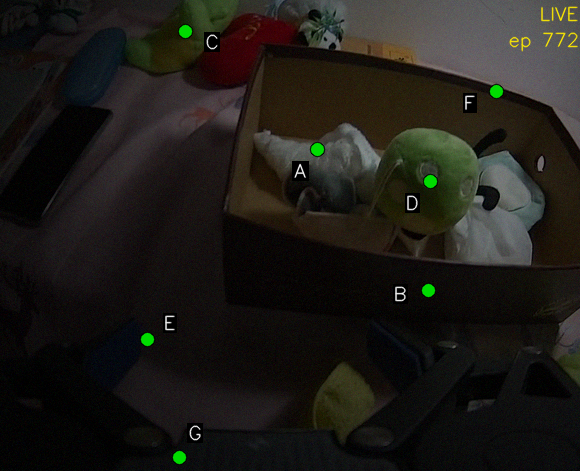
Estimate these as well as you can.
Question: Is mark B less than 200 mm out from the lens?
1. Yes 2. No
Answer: 2.

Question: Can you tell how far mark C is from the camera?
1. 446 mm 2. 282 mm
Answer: 1.

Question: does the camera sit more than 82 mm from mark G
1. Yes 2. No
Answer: 2.

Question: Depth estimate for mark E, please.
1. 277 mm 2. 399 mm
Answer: 1.

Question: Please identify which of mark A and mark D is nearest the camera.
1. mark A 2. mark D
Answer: 2.

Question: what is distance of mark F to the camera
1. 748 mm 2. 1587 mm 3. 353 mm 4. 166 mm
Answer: 3.

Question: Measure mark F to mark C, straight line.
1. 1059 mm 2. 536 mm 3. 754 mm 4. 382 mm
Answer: 4.

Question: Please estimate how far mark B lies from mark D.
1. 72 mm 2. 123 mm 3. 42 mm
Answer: 1.

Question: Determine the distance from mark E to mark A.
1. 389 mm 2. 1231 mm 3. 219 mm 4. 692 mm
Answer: 3.

